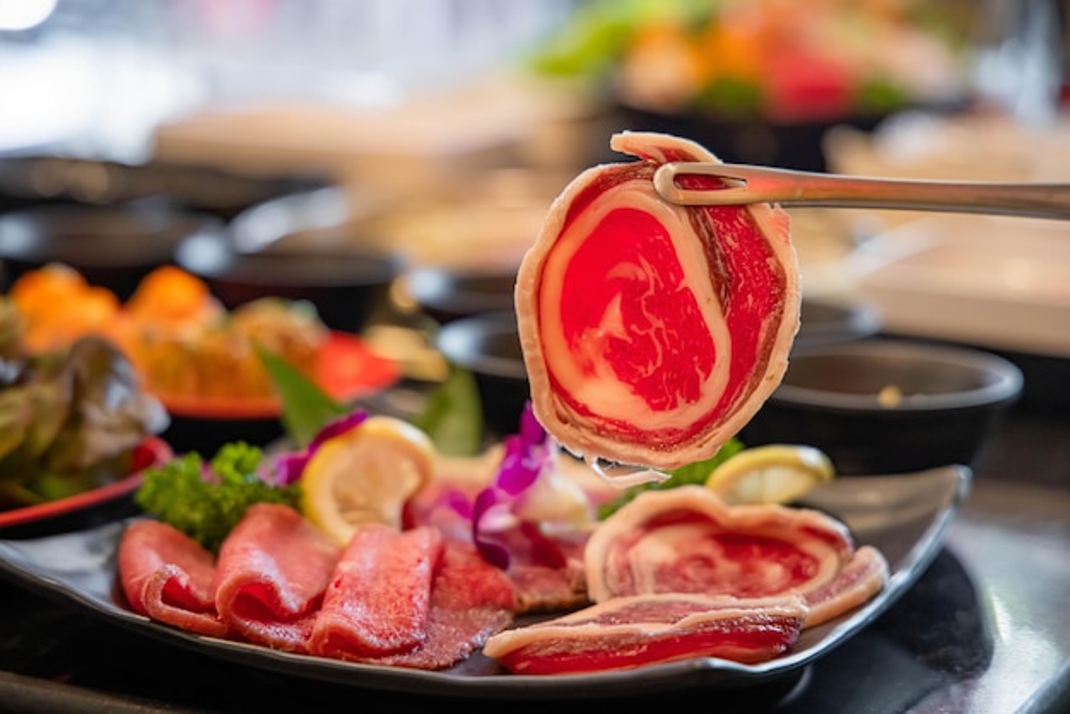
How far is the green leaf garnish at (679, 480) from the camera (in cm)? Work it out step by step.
Endpoints: (599, 518), (743, 448)
Real size ≈ 4.9 cm
Size in the image = sqrt((743 - 599)^2 + (518 - 448)^2) = 160 px
Focal length ≈ 2690 px
Distance = focal length * real size / size in the image = 2690 * 4.9 / 160 = 82.4 cm
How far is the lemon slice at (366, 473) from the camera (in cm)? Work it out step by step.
Endpoints: (299, 477), (433, 477)
Real size ≈ 4.0 cm
Size in the image = 433 - 299 = 134 px
Distance = focal length * real size / size in the image = 2690 * 4.0 / 134 = 80.3 cm
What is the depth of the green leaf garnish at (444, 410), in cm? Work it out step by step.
Endpoints: (452, 366), (452, 455)
Real size ≈ 3.0 cm
Size in the image = 455 - 366 = 89 px
Distance = focal length * real size / size in the image = 2690 * 3.0 / 89 = 90.7 cm
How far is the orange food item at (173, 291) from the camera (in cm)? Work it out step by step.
Endpoints: (124, 306), (223, 314)
Real size ≈ 3.8 cm
Size in the image = sqrt((223 - 124)^2 + (314 - 306)^2) = 99 px
Distance = focal length * real size / size in the image = 2690 * 3.8 / 99 = 103.3 cm
